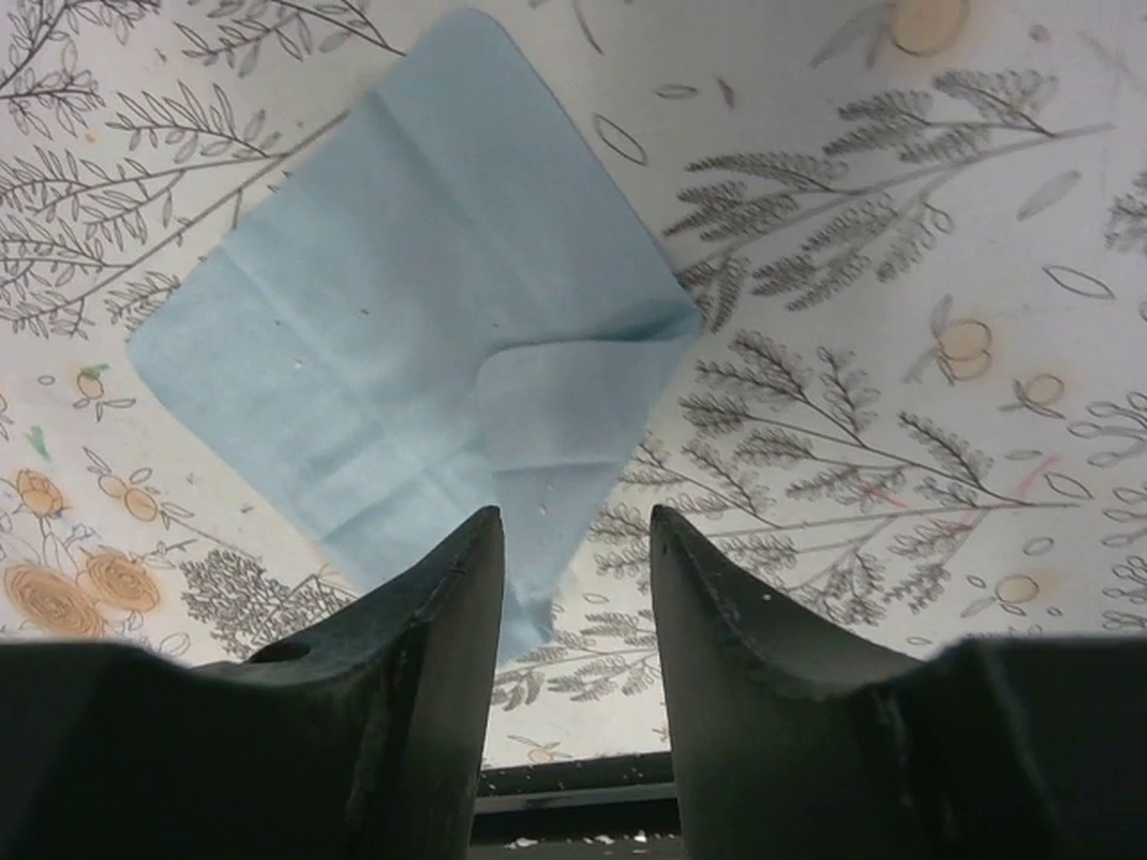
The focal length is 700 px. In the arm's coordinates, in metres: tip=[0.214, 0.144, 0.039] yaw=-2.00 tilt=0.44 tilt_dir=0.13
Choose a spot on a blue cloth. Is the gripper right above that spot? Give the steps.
Blue cloth: pixel (413, 341)
Where the gripper would land: (603, 458)
Offset right in the picture ≈ -0.046 m
Offset up in the picture ≈ 0.028 m
Picture right, in the arm's axes = (cos(yaw), sin(yaw)) = (cos(-2.00), sin(-2.00)) = (-0.416, -0.909)
Picture up, in the arm's axes = (-sin(yaw), cos(yaw)) = (0.909, -0.416)
Move = offset right · picture right + offset up · picture up = -0.046 · (-0.416, -0.909) + 0.028 · (0.909, -0.416) = (0.045, 0.030) m
New position = tip + move = (0.214, 0.144) + (0.045, 0.030) = (0.259, 0.174) m
Distance to move = √(0.045² + 0.030²) = 0.054 m
Lined up (within 0.02 m)? 0.054 ≥ 0.02, so no
